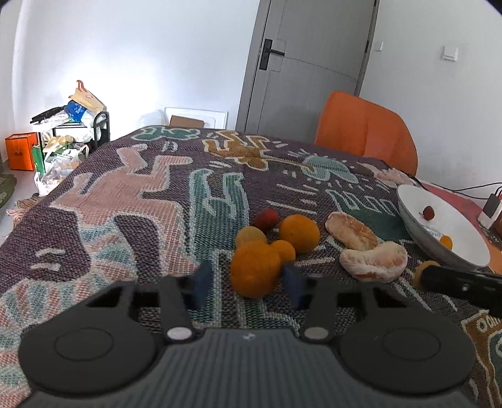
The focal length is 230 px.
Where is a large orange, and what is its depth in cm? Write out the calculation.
Location: (255, 266)
Edge pixels: (251, 298), (258, 241)
Size in pixels = √((258 − 251)² + (298 − 241)²) = 57 px
Actual size ≈ 3.9 cm
Depth = focal length × actual size ÷ size in pixels = 230 × 3.9 ÷ 57 = 15.7 cm
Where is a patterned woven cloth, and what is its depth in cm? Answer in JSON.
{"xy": [161, 201], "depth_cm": 23.0}
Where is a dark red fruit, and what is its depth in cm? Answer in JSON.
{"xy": [427, 213], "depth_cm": 31.2}
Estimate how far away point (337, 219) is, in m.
0.25
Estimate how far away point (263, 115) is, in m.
1.58
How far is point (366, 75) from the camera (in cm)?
138.4
